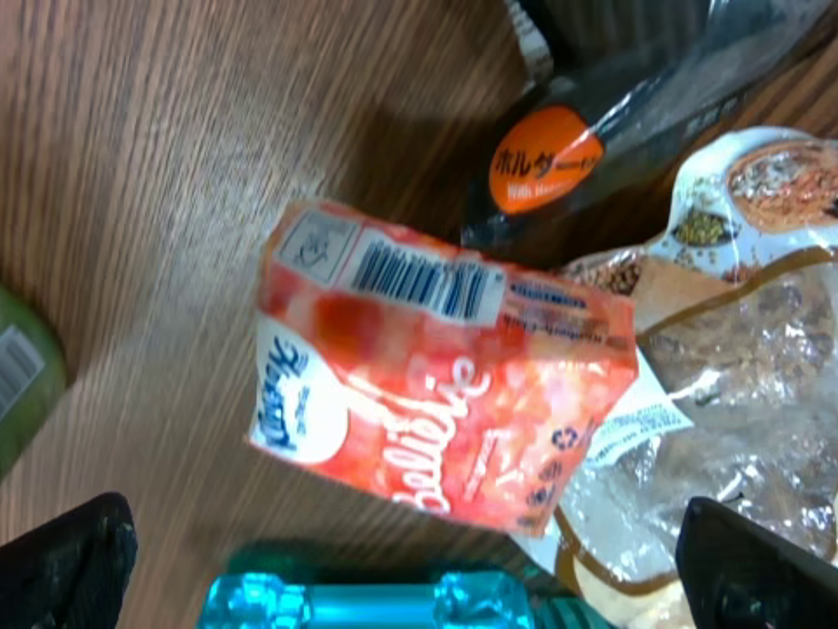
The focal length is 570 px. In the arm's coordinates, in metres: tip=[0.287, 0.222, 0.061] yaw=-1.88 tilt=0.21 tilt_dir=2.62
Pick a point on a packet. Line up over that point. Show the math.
Packet: pixel (449, 360)
Spot straight below the gripper: (410, 448)
Offset right in the image ~ 0.007 m
Offset up in the image ~ 0.019 m
Image right, in the arm's axes = (cos(yaw), sin(yaw)) = (cos(-1.88), sin(-1.88)) = (-0.304, -0.953)
Image up, in the arm's axes = (-sin(yaw), cos(yaw)) = (0.953, -0.304)
Move = offset right * image right + offset up * image up = 0.007 * (-0.304, -0.953) + 0.019 * (0.953, -0.304) = (0.016, -0.012) m
Target = tip + move = (0.287, 0.222) + (0.016, -0.012) = (0.303, 0.210) m
Length of the move = sqrt(0.016**2 + (-0.012)**2) = 0.02000 m
Lined up before moving (within 0.02 m)? 0.02000 >= 0.02, so no
